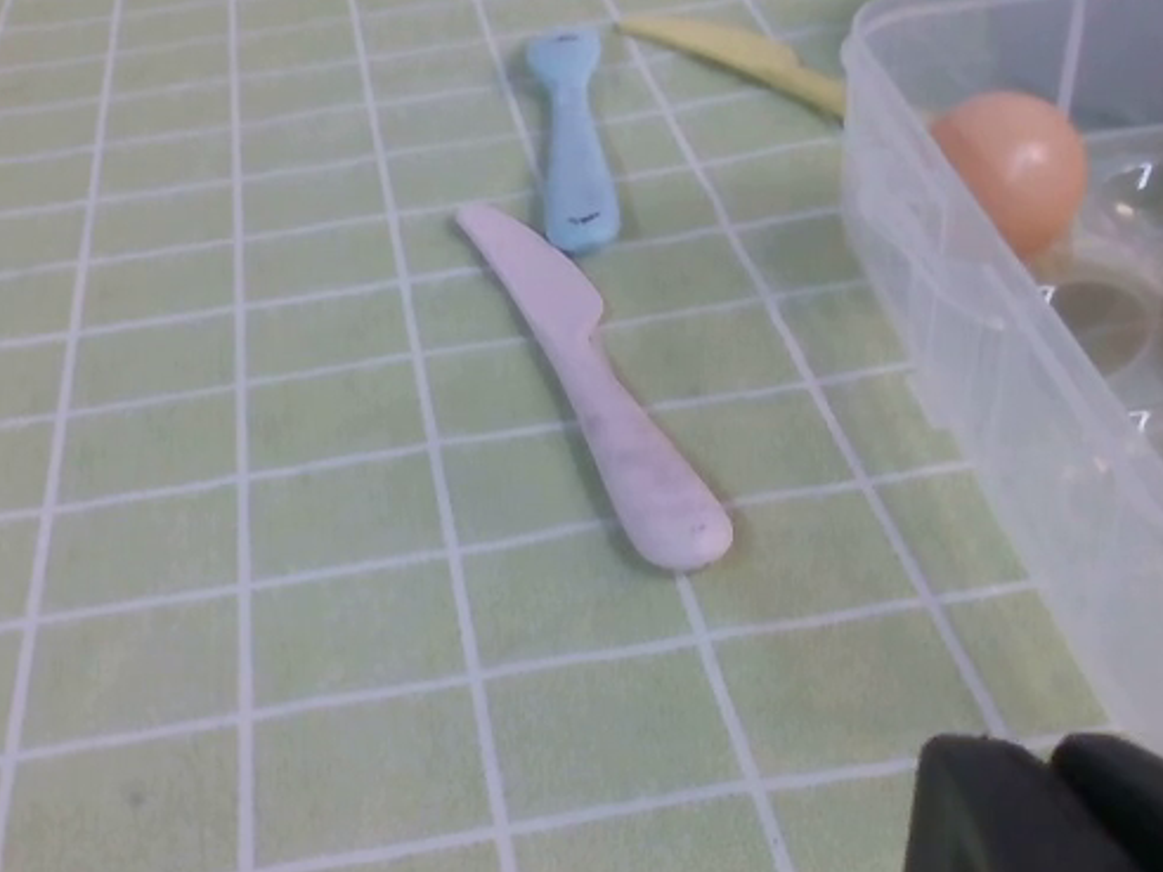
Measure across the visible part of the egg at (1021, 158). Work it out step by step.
Actual size ~ 3.9 cm
Edge pixels: (978, 97), (1068, 225)
Size in pixels = sqrt((1068 - 978)**2 + (225 - 97)**2) = 156 px
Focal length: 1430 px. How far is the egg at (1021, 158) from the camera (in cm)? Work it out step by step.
Distance = focal length * actual size / size in pixels = 1430 * 3.9 / 156 = 35.8 cm
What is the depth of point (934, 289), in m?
0.315
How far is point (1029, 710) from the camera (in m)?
0.277
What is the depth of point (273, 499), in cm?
34.8
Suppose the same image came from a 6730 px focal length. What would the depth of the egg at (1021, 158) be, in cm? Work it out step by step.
Distance = focal length * actual size / size in pixels = 6730 * 3.9 / 156 = 168.2 cm
